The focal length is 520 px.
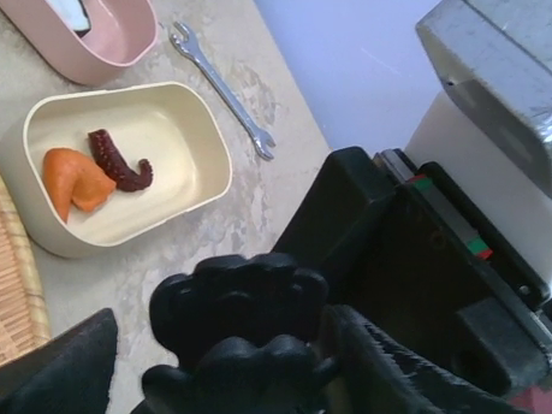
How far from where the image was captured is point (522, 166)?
0.387 ft

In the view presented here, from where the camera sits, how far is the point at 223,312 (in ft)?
0.372

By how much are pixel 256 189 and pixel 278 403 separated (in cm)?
44.5

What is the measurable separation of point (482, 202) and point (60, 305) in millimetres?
279

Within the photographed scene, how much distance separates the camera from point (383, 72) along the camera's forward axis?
70.9 centimetres

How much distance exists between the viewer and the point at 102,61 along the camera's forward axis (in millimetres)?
366

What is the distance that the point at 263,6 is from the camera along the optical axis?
733 mm

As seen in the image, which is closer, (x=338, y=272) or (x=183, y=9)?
(x=338, y=272)

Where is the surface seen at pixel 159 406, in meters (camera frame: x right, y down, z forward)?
(-0.026, 0.044, 0.111)

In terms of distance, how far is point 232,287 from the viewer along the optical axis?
4.49 inches

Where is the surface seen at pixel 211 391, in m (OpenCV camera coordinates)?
(-0.014, 0.040, 0.109)

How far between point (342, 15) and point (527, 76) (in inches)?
25.34

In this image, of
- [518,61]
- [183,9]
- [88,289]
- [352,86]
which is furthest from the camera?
[352,86]

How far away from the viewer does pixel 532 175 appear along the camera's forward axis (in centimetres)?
11.7

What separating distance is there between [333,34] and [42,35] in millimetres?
442

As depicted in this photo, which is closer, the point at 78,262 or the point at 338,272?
the point at 338,272

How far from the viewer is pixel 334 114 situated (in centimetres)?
76.3

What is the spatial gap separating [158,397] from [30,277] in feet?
0.702

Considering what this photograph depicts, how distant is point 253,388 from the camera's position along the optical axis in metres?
0.110

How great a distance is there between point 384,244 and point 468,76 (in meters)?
0.063

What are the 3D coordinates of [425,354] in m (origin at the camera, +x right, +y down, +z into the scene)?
(0.039, 0.039, 0.135)

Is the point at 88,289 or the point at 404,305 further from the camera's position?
the point at 88,289

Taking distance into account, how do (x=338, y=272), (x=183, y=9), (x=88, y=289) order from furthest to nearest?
(x=183, y=9)
(x=88, y=289)
(x=338, y=272)
